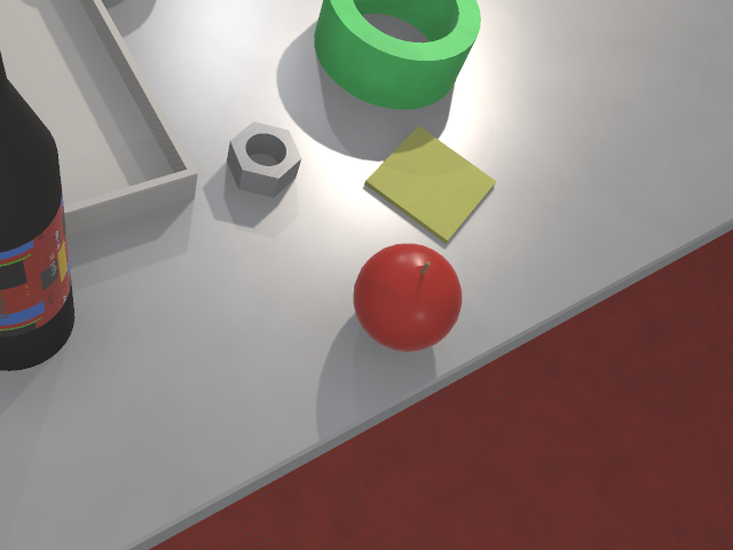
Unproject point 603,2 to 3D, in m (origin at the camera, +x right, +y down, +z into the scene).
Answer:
(0.198, -0.227, 0.696)

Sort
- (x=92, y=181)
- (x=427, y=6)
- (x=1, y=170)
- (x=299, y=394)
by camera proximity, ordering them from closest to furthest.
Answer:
(x=1, y=170) < (x=299, y=394) < (x=92, y=181) < (x=427, y=6)

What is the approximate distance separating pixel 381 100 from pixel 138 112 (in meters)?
0.162

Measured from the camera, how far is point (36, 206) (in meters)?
0.321

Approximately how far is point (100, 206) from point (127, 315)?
2.44 inches

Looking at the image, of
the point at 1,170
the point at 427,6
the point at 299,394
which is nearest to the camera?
the point at 1,170

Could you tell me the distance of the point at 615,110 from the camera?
634mm

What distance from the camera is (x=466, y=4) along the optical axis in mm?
578

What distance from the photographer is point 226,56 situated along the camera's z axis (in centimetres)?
56.4

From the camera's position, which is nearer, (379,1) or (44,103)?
(44,103)

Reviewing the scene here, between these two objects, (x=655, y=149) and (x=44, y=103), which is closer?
(x=44, y=103)

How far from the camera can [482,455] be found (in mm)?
1354

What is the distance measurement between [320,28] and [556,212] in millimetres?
205

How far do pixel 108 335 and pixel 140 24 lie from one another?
23.0cm

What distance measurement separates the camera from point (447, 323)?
17.83 inches

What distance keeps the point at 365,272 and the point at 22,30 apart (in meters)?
0.276

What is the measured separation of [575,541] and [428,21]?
0.976 m

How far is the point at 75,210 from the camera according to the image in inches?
17.64

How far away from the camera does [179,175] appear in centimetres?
47.6

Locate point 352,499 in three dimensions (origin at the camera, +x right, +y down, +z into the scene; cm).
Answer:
(-2.2, 34.0, 126.5)

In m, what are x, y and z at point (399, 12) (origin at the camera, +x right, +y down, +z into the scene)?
(0.024, -0.195, 0.620)

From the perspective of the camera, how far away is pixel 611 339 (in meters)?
1.533

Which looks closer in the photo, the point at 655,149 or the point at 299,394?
the point at 299,394
